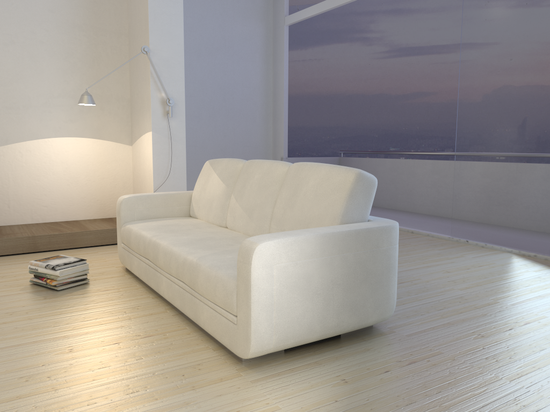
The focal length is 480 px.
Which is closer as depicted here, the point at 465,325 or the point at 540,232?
the point at 465,325

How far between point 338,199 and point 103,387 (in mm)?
1350

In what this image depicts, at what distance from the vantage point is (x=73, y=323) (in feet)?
8.40

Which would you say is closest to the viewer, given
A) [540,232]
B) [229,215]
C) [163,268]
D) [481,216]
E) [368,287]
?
[368,287]

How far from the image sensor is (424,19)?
9638 millimetres

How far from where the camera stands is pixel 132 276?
137 inches

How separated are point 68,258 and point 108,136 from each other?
2.11 m

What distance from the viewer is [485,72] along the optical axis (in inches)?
175

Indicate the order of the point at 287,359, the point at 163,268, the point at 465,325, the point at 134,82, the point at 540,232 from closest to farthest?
the point at 287,359 < the point at 465,325 < the point at 163,268 < the point at 540,232 < the point at 134,82

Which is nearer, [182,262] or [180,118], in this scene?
[182,262]

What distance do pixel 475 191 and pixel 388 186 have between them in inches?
98.1

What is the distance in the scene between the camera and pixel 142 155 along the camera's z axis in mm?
4960

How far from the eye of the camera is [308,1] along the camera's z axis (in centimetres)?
1071

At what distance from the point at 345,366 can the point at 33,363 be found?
137cm

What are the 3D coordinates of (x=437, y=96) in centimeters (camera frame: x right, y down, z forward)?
(332, -224, 974)

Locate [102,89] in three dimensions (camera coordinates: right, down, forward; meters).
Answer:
(-1.82, -1.23, 5.03)

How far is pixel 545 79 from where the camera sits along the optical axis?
13.1ft

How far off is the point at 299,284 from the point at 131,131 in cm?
375

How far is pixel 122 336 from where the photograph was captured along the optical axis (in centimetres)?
238

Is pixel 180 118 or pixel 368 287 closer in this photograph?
pixel 368 287

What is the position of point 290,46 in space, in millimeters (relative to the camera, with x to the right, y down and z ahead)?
(339, -3523, 10538)

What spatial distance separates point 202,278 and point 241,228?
82cm

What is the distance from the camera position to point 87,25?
489cm
